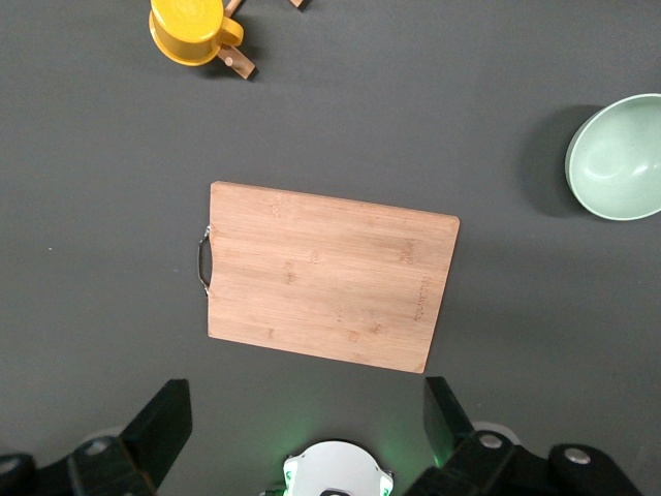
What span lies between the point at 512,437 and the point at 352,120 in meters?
0.534

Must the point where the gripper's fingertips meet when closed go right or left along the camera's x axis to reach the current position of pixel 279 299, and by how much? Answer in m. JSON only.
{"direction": "left", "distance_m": 0.068}

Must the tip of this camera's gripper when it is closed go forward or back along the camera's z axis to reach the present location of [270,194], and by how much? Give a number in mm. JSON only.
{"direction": "forward", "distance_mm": 364}

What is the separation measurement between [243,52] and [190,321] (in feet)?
1.283

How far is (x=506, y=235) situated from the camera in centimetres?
52.3

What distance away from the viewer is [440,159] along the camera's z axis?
0.502 metres

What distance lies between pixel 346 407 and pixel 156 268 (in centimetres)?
36.4

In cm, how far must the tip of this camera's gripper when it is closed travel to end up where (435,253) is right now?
39.7

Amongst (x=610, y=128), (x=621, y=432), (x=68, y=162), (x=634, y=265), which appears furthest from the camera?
(x=621, y=432)

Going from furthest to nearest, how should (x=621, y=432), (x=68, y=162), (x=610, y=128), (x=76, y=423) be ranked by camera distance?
1. (x=76, y=423)
2. (x=621, y=432)
3. (x=68, y=162)
4. (x=610, y=128)

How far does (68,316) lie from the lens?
0.638 metres

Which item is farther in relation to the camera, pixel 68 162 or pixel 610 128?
pixel 68 162

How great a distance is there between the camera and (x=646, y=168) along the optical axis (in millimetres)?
463

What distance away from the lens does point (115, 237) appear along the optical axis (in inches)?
23.01

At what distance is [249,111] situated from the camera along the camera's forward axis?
508 mm

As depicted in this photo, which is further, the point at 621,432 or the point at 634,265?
the point at 621,432

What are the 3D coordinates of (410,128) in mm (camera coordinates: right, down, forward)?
(95, -153, 494)

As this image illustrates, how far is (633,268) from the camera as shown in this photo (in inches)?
20.40

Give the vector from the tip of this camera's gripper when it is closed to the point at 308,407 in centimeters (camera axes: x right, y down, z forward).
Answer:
(-3.0, 18.8, 47.8)

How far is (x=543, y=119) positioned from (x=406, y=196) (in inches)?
7.28

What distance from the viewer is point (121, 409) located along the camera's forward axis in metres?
0.688

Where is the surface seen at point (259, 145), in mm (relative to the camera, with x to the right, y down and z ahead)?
(-96, -139, 520)

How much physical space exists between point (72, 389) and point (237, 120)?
0.548m

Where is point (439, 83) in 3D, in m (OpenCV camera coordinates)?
(0.126, -0.202, 0.475)

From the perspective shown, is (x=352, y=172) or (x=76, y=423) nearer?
(x=352, y=172)

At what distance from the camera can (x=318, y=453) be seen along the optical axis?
2.139ft

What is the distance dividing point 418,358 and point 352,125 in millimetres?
339
